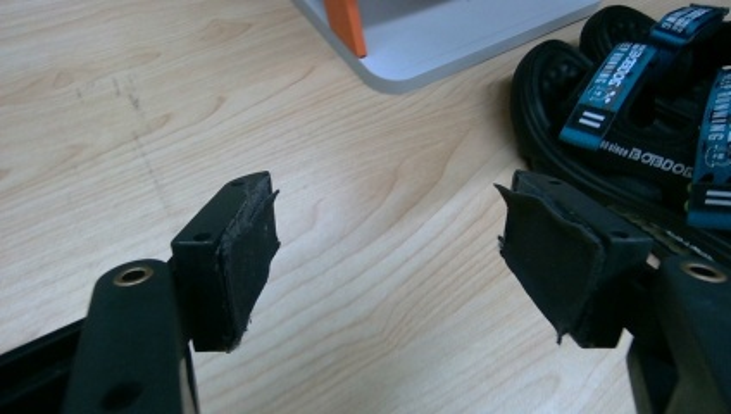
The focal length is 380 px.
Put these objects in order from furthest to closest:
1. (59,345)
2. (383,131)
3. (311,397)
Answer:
(383,131) → (311,397) → (59,345)

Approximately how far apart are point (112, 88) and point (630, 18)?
0.339 m

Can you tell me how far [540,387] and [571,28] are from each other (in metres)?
0.288

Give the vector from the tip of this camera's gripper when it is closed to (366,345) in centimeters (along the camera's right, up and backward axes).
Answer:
(-0.4, -6.6, -5.9)

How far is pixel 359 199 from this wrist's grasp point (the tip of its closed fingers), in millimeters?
98

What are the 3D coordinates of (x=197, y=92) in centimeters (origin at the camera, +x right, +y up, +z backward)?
(-10.6, 7.3, -23.5)

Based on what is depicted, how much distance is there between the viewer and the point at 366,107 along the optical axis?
241mm

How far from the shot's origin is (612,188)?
0.626 feet

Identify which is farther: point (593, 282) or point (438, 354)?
point (438, 354)

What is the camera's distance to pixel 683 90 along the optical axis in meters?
0.199

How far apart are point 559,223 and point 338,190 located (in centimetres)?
13.8

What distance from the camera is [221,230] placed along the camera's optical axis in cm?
7.7

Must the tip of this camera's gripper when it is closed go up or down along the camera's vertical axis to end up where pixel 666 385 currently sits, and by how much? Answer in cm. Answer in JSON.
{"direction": "down", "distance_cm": 3.4}

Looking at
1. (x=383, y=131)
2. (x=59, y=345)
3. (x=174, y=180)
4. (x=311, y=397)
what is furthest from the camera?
(x=383, y=131)

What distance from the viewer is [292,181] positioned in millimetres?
207

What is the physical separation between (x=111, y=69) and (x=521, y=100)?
25.7 centimetres

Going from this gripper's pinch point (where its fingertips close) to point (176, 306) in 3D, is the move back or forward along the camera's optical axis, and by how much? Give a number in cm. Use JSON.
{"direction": "back", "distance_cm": 4.3}

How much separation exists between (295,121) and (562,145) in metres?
0.154

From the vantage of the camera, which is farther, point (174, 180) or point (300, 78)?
point (300, 78)

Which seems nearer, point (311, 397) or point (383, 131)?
point (311, 397)

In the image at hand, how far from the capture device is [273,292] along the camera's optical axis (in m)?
0.175

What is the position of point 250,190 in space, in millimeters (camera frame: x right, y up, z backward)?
(-29, 4, -95)

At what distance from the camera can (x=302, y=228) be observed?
0.193 metres

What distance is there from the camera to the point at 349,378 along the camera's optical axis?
0.523 ft

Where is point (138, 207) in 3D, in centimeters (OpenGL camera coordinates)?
(-11.6, 0.0, -19.0)

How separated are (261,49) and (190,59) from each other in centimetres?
4.7

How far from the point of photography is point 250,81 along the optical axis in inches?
9.58
